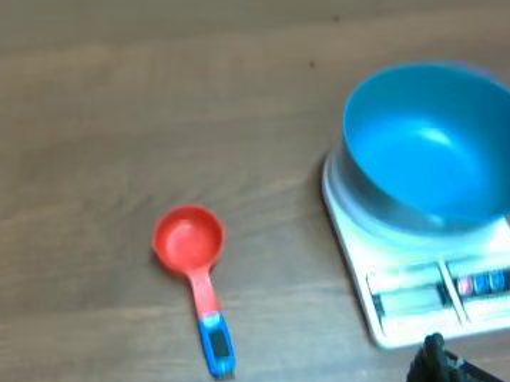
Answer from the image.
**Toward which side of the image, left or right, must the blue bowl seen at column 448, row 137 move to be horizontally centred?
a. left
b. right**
a

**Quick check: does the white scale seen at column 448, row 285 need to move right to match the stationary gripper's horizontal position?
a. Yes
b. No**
b

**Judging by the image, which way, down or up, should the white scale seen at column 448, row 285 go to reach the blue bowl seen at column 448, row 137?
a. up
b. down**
a

